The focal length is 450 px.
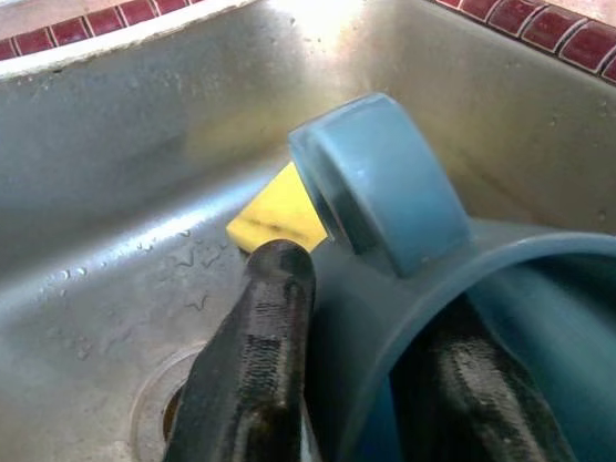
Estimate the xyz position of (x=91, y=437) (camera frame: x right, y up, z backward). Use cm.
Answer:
(-12.6, -12.0, -26.1)

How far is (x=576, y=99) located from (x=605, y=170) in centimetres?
3.2

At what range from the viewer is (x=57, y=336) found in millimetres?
300

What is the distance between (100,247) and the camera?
1.033ft

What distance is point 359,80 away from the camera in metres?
0.298

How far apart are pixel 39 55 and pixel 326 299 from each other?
0.727ft

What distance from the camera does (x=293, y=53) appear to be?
0.287 meters

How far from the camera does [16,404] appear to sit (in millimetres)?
279

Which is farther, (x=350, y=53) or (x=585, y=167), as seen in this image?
(x=350, y=53)

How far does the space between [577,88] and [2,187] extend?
299 mm

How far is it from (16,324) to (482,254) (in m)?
0.326

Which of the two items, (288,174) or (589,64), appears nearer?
(589,64)

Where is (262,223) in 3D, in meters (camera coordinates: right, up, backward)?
(-0.032, 0.005, -0.309)

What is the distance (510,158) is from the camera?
8.98 inches

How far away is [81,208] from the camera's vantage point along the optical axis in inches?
11.51

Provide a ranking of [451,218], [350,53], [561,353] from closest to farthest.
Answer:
1. [451,218]
2. [561,353]
3. [350,53]

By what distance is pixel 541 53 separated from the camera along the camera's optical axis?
0.617ft

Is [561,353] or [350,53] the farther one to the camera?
[350,53]

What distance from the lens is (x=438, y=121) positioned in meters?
0.267

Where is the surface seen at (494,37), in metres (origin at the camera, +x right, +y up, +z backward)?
(0.086, 0.090, -0.206)

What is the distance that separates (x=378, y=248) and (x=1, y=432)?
0.990ft

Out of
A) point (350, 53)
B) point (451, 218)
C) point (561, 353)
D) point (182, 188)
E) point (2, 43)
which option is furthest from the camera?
point (182, 188)

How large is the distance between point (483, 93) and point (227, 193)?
0.623ft
